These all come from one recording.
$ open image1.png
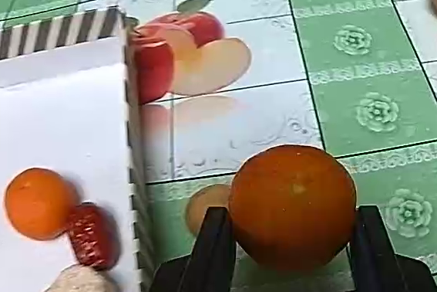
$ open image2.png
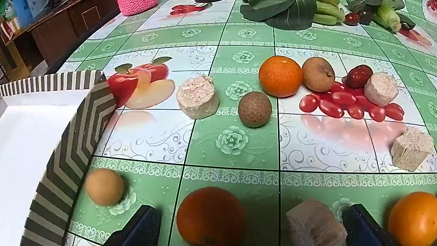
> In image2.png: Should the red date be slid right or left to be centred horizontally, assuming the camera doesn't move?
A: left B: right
A: left
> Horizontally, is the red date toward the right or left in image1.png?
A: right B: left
B: left
